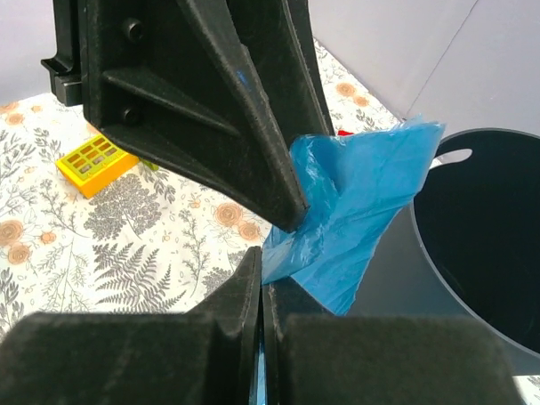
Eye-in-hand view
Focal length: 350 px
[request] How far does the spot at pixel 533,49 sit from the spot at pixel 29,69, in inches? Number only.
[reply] 30.9
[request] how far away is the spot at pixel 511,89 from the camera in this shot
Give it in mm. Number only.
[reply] 476
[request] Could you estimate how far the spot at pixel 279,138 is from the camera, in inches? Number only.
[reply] 4.3
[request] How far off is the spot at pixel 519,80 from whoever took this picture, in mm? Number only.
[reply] 463
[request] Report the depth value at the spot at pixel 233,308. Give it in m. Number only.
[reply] 0.081
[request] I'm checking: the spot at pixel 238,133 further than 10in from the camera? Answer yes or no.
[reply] No.
